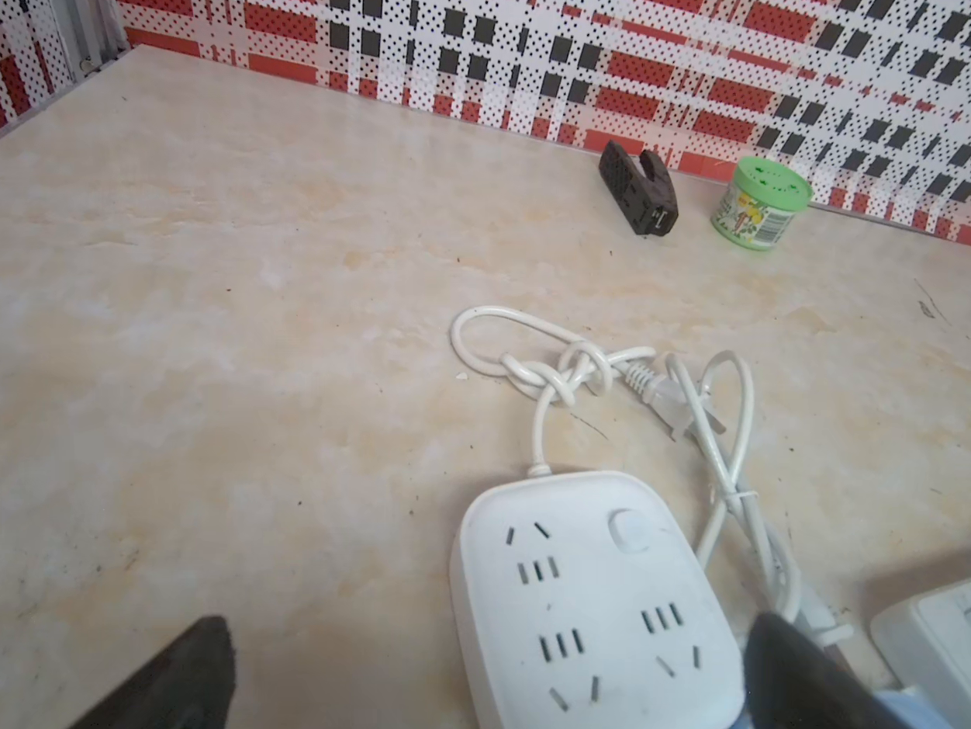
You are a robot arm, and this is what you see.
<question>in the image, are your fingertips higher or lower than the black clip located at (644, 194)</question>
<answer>lower</answer>
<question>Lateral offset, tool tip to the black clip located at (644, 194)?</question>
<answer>13.7 centimetres to the right</answer>
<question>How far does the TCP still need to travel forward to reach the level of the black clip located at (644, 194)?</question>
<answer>38.5 centimetres</answer>
